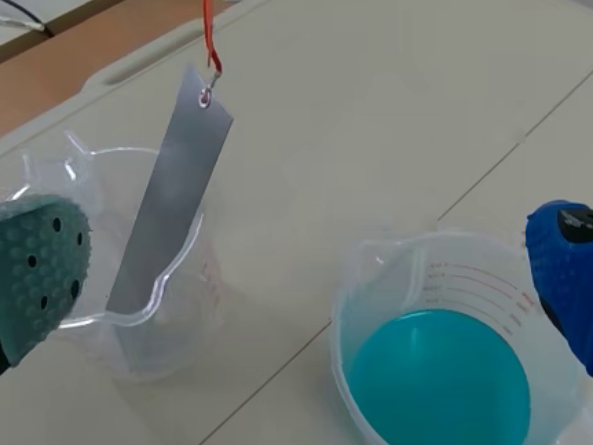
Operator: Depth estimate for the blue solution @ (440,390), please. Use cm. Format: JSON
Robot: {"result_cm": 23.6}
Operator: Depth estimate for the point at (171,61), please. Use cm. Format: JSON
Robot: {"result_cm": 42.3}
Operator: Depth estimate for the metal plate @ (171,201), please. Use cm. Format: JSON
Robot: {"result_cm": 23.0}
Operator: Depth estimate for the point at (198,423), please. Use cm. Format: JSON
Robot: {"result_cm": 26.6}
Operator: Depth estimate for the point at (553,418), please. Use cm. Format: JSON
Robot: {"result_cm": 19.5}
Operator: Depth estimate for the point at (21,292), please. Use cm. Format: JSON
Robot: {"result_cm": 9.8}
